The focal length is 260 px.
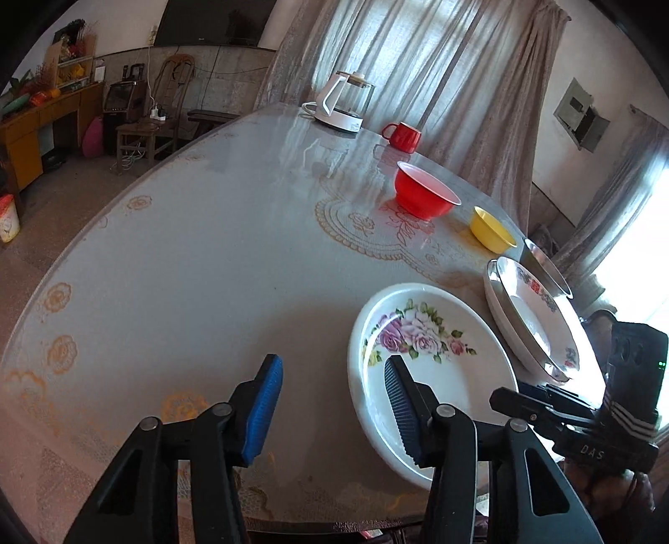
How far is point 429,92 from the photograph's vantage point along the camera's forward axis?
4.335 ft

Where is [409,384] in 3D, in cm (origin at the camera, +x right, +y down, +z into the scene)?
(2.9, 3.4, 8.8)

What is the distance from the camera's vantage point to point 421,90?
4.348ft

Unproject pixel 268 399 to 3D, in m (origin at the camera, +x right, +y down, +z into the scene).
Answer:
(-0.025, 0.042, 0.093)

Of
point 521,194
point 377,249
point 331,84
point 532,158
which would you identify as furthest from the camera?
point 521,194

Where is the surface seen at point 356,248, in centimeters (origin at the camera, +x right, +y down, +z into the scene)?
(2.2, -4.2, 24.1)

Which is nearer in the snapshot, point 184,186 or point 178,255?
point 178,255

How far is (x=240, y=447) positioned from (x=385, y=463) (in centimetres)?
9.5

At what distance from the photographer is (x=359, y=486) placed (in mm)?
107

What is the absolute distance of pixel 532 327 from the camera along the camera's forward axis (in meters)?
0.280

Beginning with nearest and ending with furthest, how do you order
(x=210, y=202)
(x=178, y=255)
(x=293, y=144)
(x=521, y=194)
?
(x=178, y=255)
(x=210, y=202)
(x=293, y=144)
(x=521, y=194)

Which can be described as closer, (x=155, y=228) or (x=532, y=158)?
(x=155, y=228)

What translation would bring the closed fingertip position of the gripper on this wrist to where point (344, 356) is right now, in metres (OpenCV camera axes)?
(0.008, 0.006, 0.029)

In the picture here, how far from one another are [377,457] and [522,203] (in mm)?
2357

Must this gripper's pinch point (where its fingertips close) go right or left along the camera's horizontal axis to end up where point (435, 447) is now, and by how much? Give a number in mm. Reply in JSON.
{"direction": "right", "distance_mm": 30}

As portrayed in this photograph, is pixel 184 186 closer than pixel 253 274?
No

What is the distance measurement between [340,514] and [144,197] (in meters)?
0.288

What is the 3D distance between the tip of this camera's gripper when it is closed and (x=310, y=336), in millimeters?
34

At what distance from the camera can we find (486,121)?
1.318 meters

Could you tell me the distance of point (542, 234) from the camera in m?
2.026

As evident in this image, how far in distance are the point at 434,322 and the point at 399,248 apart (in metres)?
0.106

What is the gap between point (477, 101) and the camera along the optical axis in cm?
124.3

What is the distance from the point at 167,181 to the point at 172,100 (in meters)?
2.084

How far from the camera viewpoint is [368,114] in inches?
59.31

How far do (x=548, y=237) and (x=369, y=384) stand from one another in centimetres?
297.1

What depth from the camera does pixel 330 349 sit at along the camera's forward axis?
0.160 metres

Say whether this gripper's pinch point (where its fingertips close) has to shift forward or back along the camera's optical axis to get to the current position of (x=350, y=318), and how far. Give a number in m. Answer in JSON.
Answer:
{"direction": "forward", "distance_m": 0.052}
